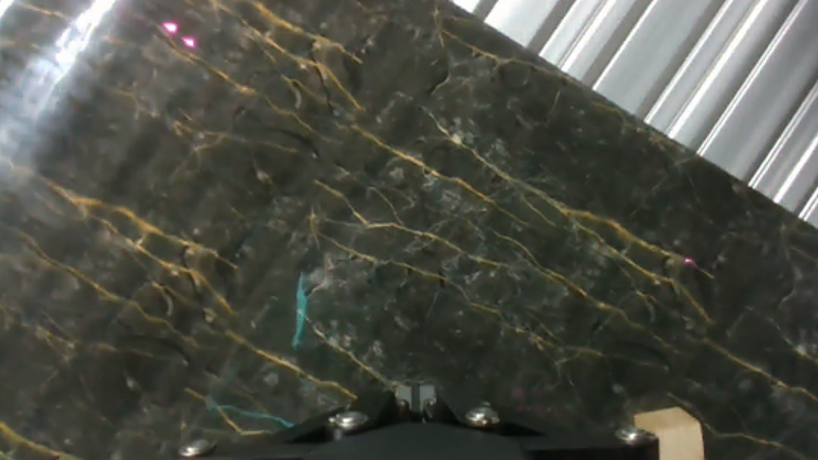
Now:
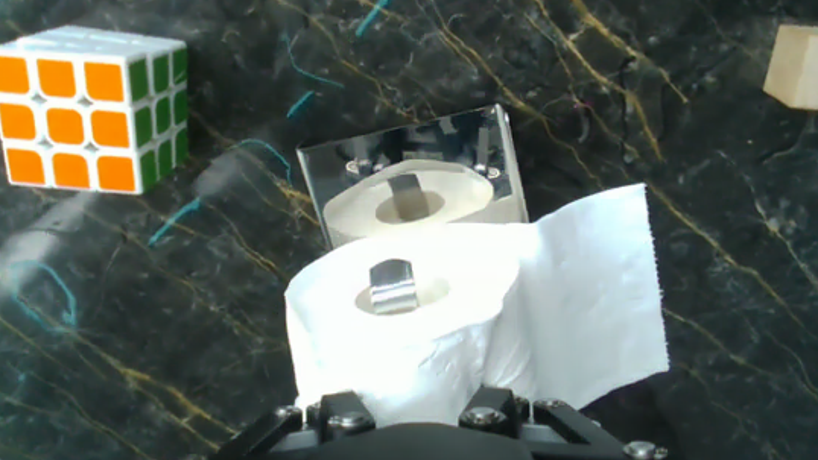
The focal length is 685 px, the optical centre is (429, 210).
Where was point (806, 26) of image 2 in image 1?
[650, 413]
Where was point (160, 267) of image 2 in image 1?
out of view
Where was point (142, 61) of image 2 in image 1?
out of view
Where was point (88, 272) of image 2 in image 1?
out of view
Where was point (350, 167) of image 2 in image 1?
out of view
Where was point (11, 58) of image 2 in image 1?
out of view
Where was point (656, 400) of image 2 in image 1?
out of view
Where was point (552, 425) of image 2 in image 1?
on the gripper
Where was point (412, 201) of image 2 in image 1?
out of view
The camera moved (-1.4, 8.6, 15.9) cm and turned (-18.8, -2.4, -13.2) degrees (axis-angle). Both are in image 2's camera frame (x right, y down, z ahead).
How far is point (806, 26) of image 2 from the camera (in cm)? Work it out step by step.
Match in image 1: (650, 413)
Lens distortion: small
With the camera's turn undone = (650, 413) rotated by (18.8, 2.4, 13.2) degrees = (645, 232)
Disparity in y = 232 - 26 = 206 px
Pixels from centre = 232 - 210 = 22 px
Depth = (focal length * move down - pixels from centre * move ahead) / disparity = (685 * 8.6 - 22 * 15.9) / 206 = (5891 - 349.8) / 206 = 5541.2 / 206 = 26.9 cm
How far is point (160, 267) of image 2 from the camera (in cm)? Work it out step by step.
Match in image 1: out of view, so can't triangulate
Estimated depth ≈ 34.6 cm
